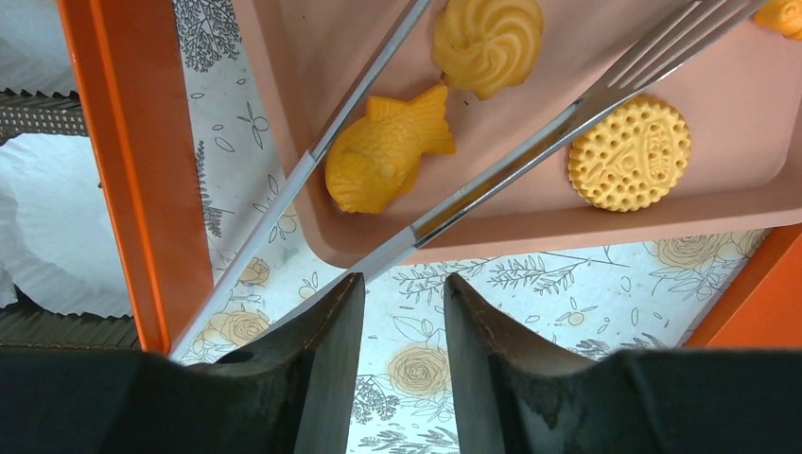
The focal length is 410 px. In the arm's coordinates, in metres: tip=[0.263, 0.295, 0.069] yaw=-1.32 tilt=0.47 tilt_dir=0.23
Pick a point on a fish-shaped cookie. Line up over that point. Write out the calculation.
Fish-shaped cookie: at (388, 152)
Spot straight below the gripper: (402, 260)
Offset right in the picture: about -0.006 m
Offset up in the picture: about 0.041 m
Picture right, in the arm's axes = (cos(yaw), sin(yaw)) = (cos(-1.32), sin(-1.32)) = (0.248, -0.969)
Picture up, in the arm's axes = (-sin(yaw), cos(yaw)) = (0.969, 0.248)
Move = offset right * picture right + offset up * picture up = -0.006 * (0.248, -0.969) + 0.041 * (0.969, 0.248) = (0.038, 0.016) m
Goal = tip + move = (0.263, 0.295) + (0.038, 0.016) = (0.301, 0.311) m
Distance to move = sqrt(0.038^2 + 0.016^2) = 0.041 m
Already lined up (within 0.02 m)? 0.041 >= 0.02, so no
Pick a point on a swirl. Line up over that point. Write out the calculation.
Swirl: at (486, 43)
Spot straight below the gripper: (402, 260)
Offset right in the picture: about 0.031 m
Offset up in the picture: about 0.081 m
Picture right, in the arm's axes = (cos(yaw), sin(yaw)) = (cos(-1.32), sin(-1.32)) = (0.248, -0.969)
Picture up, in the arm's axes = (-sin(yaw), cos(yaw)) = (0.969, 0.248)
Move = offset right * picture right + offset up * picture up = 0.031 * (0.248, -0.969) + 0.081 * (0.969, 0.248) = (0.086, -0.010) m
Goal = tip + move = (0.263, 0.295) + (0.086, -0.010) = (0.349, 0.285) m
Distance to move = sqrt(0.086^2 + (-0.010)^2) = 0.087 m
Already lined up (within 0.02 m)? 0.087 >= 0.02, so no
